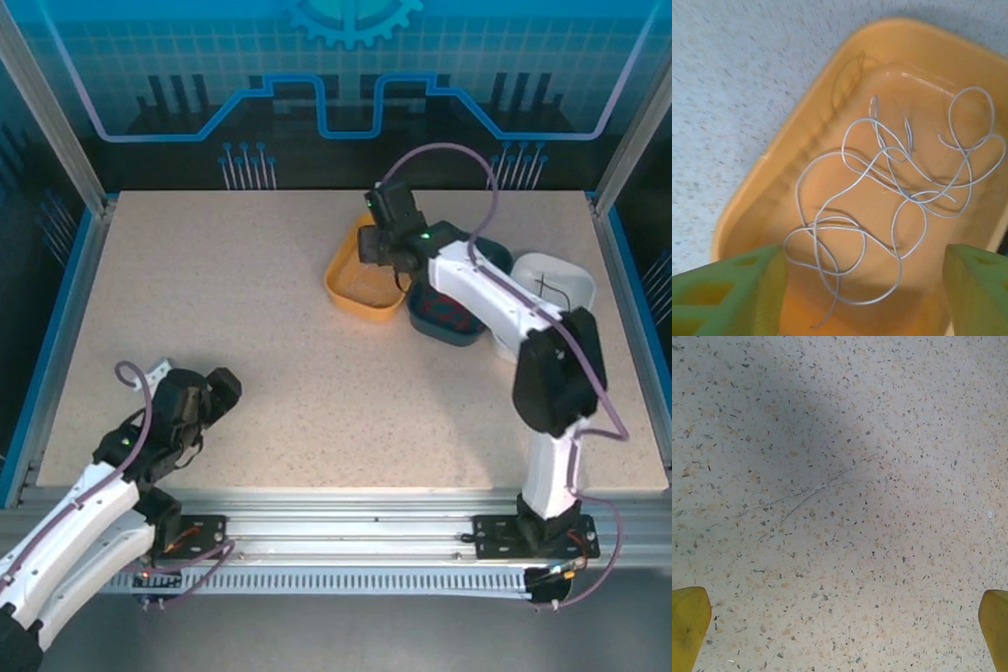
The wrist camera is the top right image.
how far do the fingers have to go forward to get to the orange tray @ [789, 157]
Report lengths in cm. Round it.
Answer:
Approx. 15 centimetres.
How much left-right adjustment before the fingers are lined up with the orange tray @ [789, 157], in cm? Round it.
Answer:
Around 6 centimetres left.
